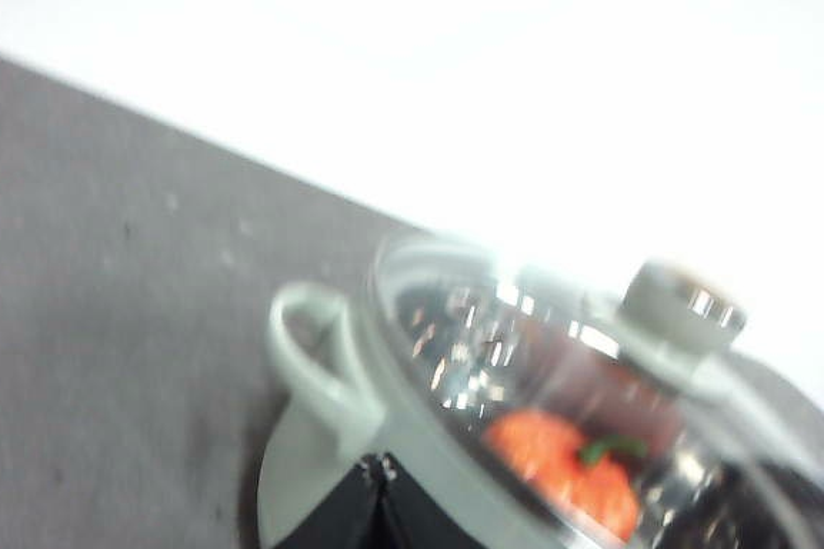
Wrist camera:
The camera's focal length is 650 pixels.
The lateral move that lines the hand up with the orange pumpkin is 0.088 meters to the right.
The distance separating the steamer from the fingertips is 0.088 meters.
